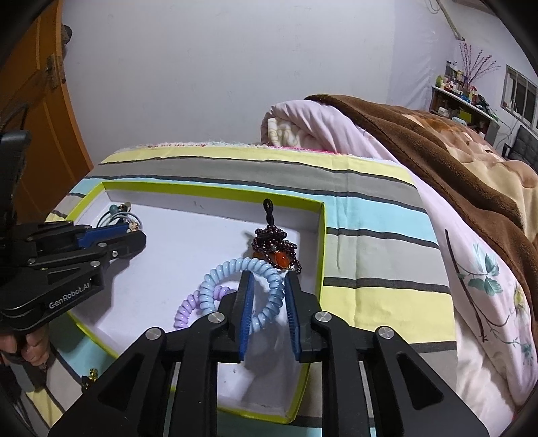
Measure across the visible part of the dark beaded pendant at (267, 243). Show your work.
True size ≈ 2.8 cm
Opposite edges: (253, 252), (287, 233)
Size in pixels = √((287 − 253)² + (252 − 233)²) = 39 px
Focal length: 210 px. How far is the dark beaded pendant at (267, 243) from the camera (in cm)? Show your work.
Distance = focal length × true size ÷ size in pixels = 210 × 2.8 ÷ 39 = 15.1 cm
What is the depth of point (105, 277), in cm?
14.5
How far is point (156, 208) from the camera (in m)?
0.206
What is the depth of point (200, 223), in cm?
18.9
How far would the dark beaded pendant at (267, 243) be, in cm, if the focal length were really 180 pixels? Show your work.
Distance = focal length × true size ÷ size in pixels = 180 × 2.8 ÷ 39 = 12.9 cm
